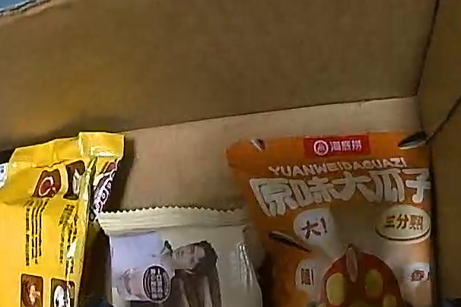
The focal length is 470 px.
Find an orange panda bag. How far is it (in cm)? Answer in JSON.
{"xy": [340, 211], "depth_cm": 15.7}
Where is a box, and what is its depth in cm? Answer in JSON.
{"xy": [357, 30], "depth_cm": 13.5}
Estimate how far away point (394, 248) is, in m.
0.162
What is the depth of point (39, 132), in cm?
19.7
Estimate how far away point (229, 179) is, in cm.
19.6
